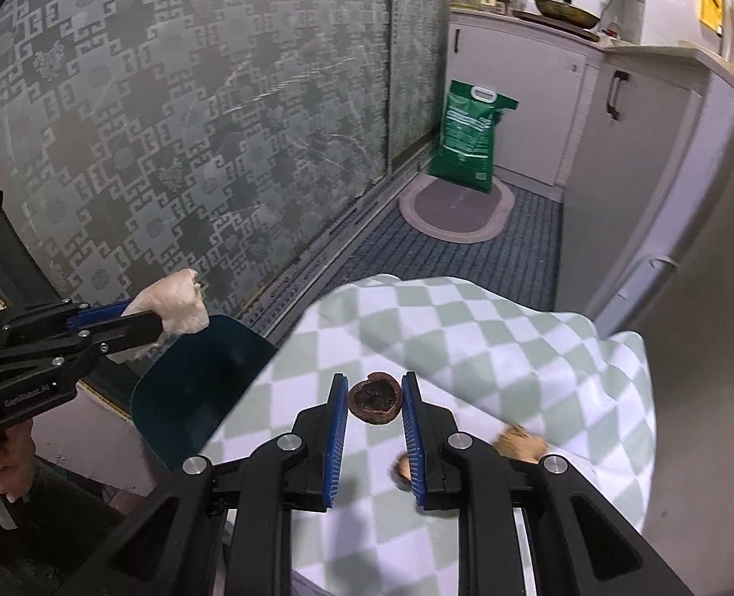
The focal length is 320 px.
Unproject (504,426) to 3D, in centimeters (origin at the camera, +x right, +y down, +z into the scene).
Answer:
(8.7, 8.2, 17.7)

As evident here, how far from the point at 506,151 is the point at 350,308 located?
1247 millimetres

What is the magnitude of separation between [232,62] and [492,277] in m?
0.827

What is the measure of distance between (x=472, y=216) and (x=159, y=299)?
3.546 ft

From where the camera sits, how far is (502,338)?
0.216 meters

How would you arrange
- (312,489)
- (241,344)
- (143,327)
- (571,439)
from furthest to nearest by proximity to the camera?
1. (241,344)
2. (571,439)
3. (143,327)
4. (312,489)

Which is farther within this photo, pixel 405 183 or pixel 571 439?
pixel 405 183

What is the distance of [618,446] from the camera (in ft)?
0.485

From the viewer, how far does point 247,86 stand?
39.7 centimetres

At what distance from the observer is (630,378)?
175 millimetres

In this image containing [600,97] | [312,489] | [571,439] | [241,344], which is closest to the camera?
[312,489]

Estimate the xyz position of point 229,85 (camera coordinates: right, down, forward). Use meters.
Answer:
(-0.210, -0.321, 0.368)

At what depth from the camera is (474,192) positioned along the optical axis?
3.776 ft

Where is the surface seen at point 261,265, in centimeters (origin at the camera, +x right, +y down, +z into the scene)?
(-21.8, -6.8, 62.8)

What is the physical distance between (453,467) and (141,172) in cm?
45.2

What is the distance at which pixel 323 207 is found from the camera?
0.754 m

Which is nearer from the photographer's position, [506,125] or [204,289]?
[204,289]

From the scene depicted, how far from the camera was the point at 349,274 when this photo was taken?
2.868 feet

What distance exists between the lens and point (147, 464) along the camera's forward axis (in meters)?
0.418

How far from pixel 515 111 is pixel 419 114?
15.28 inches

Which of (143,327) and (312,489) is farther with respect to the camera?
(143,327)

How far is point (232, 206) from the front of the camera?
1.623ft

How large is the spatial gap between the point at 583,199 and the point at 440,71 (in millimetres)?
855
